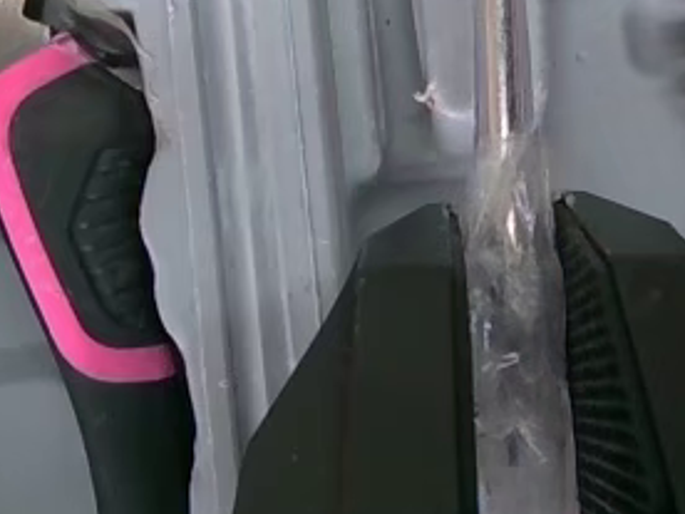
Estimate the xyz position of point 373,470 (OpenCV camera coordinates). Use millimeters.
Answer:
(2, 14, 64)

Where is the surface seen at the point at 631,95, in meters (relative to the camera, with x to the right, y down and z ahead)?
(0.040, -0.022, 0.129)

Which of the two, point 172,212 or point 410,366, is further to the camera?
point 172,212

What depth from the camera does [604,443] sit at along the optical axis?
0.075 m

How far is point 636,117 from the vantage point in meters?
0.129

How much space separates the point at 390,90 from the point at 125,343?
4.7 centimetres

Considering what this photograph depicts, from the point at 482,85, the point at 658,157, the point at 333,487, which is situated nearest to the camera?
the point at 333,487

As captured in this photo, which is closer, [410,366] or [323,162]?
[410,366]

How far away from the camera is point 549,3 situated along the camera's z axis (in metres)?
0.127

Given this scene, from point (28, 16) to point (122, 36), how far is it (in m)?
0.012

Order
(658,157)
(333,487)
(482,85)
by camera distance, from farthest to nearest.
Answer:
1. (658,157)
2. (482,85)
3. (333,487)

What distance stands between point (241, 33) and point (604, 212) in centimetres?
5.5

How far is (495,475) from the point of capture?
9.2 centimetres

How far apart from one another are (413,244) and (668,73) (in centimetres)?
6.0

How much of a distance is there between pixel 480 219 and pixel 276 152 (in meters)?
0.035

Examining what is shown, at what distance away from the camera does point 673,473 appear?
61 mm

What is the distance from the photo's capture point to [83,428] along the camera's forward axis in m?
0.130

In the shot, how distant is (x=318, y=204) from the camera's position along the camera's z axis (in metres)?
0.125

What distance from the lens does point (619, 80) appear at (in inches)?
5.09

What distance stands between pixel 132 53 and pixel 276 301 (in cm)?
4.0

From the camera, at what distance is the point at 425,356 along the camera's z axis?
0.072m

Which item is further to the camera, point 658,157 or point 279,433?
point 658,157

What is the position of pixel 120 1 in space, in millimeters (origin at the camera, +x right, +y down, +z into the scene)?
(-29, -33, 127)
